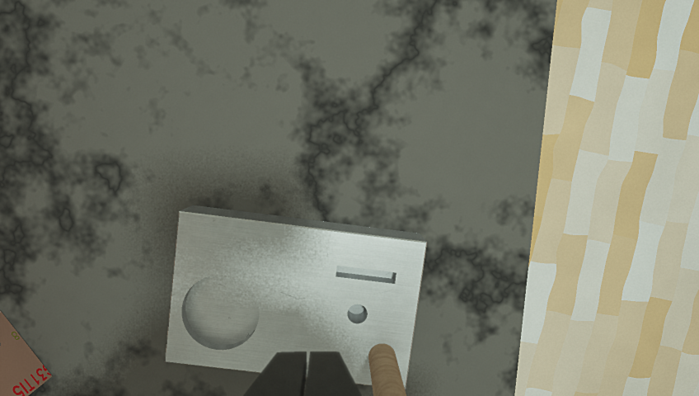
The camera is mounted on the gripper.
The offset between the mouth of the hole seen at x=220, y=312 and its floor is 5 millimeters.
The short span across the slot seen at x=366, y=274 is 5 millimeters.
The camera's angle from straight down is 6°.
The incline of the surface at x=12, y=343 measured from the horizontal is 90°.
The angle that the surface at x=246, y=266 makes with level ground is 0°.
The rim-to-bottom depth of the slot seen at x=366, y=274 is 8 millimeters.
